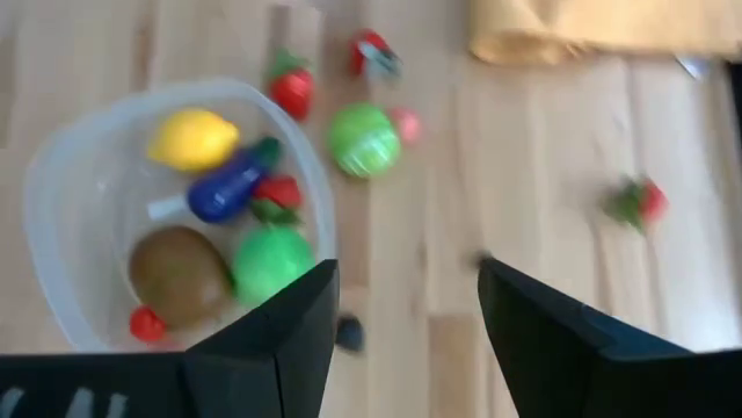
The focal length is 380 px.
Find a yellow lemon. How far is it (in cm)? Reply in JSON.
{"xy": [190, 138], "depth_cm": 24.2}
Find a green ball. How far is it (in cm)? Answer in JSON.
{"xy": [362, 138], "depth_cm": 25.4}
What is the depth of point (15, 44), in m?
0.283
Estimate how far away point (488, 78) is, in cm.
31.3
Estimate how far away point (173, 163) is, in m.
0.248
